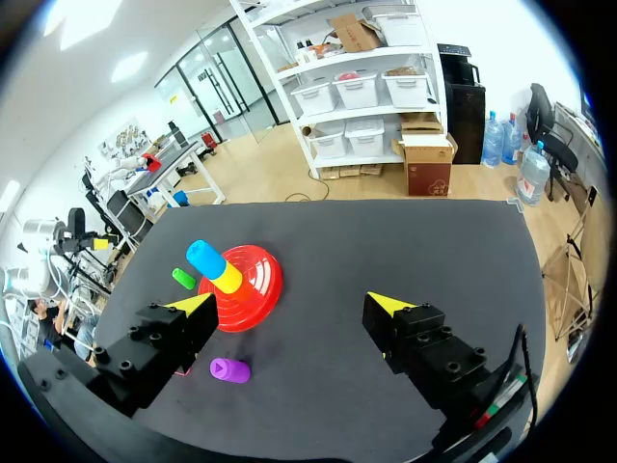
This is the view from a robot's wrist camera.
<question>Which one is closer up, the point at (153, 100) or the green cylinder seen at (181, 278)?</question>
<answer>The green cylinder seen at (181, 278)</answer>
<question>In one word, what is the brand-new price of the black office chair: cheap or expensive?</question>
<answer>Unknown</answer>
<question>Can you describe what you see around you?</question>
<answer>A dark table fills the middle of the view, with two black grippers with yellow tips reaching over it towards a red plate and some small colourful pieces. Behind it is a bright room with white shelves holding plastic bins, cardboard boxes, large water bottles and a black office chair. Another table and some equipment stand off to the left, near a glass partition.</answer>
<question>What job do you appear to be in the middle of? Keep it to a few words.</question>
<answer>Stacking colourful pieces on a plate</answer>
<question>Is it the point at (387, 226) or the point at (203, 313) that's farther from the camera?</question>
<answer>The point at (387, 226)</answer>
